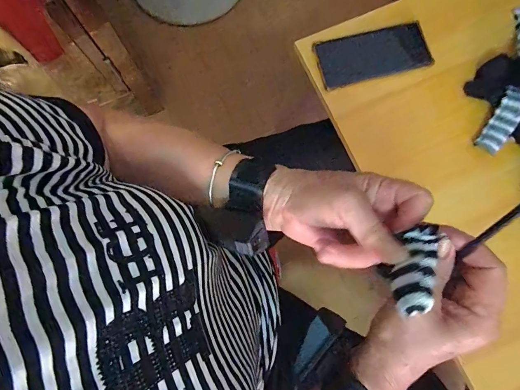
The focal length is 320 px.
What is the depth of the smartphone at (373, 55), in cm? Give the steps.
Edge pixels: (319, 67), (425, 40)
Actual size across the line of sight ≈ 15.8 cm
Size in the image = √((425 − 319)² + (67 − 40)²) = 109 px
Depth = focal length × actual size / size in the image = 320 × 15.8 / 109 = 46.4 cm
